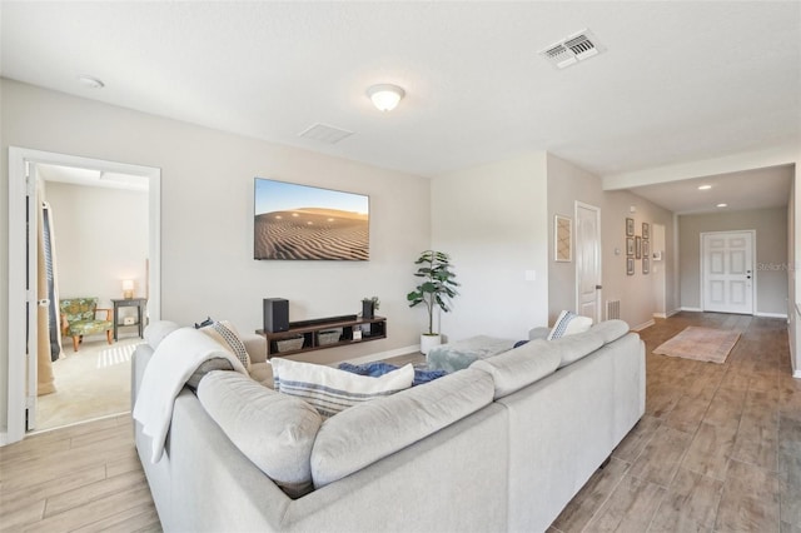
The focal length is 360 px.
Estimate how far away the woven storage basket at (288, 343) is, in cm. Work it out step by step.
Opposite edges: (276, 347), (304, 342)
Physical size ≈ 27.2 cm
Apparent size = √((304 − 276)² + (347 − 342)²) = 28 px
Depth = focal length × physical size ÷ apparent size = 360 × 27.2 ÷ 28 = 349.7 cm
